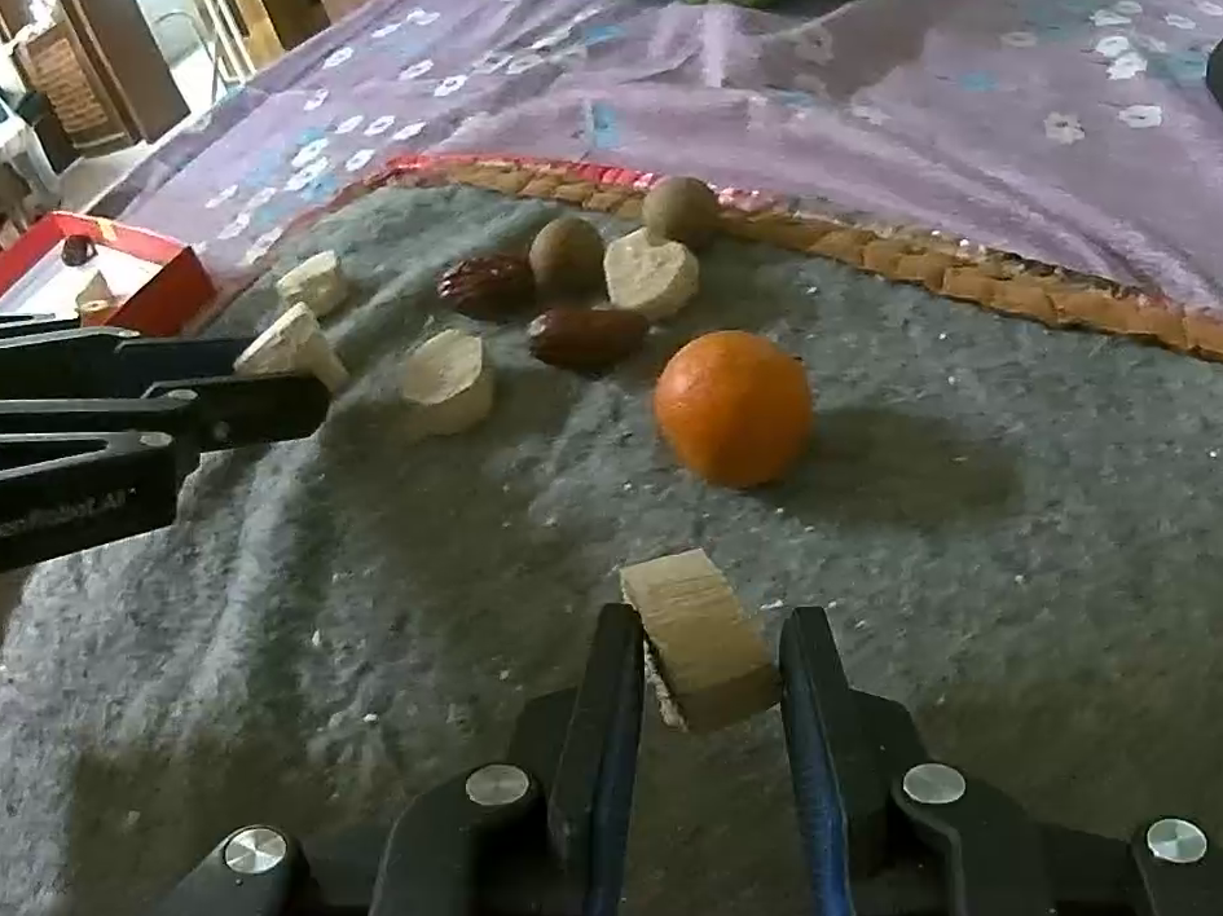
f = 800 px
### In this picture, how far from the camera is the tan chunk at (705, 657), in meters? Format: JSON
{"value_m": 0.112}

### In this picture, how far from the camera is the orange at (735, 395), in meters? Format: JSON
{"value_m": 0.163}

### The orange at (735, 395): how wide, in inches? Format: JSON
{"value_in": 1.3}

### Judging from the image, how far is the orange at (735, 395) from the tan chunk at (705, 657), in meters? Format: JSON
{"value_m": 0.065}

